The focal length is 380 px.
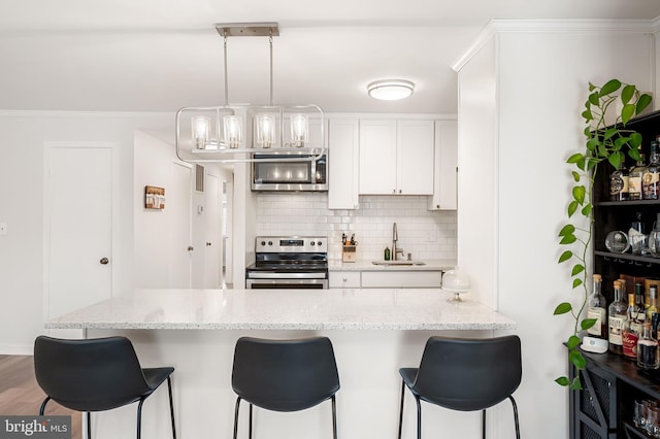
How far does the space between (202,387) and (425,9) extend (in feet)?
7.35

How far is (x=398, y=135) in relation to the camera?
3.91 m

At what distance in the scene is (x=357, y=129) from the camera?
3.90 m

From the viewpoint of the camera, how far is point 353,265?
3.82m

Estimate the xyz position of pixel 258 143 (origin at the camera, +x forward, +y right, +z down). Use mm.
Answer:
(2129, -398, -420)

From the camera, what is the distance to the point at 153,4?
186cm

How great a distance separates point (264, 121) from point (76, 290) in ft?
10.0

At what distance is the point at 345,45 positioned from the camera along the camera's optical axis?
2273mm

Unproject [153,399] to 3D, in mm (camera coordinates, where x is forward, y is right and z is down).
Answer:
(2037, -939, 955)

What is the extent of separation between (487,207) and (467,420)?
1.13m

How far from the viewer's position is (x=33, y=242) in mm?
3842

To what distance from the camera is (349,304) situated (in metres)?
2.08

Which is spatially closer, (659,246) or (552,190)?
(659,246)

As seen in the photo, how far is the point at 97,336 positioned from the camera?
2006 millimetres

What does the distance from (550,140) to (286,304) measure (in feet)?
5.42

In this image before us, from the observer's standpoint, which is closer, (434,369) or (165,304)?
(434,369)

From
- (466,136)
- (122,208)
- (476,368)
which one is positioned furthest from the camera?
(122,208)

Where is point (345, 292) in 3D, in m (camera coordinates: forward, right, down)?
(2.44, 0.10, 0.46)

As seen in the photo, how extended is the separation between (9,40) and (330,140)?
2518 mm

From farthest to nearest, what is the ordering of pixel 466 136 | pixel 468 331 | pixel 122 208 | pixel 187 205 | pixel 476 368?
pixel 187 205 > pixel 122 208 > pixel 466 136 > pixel 468 331 > pixel 476 368

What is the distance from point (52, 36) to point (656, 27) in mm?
3308

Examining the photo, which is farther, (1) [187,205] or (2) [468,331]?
(1) [187,205]

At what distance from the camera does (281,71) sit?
106 inches
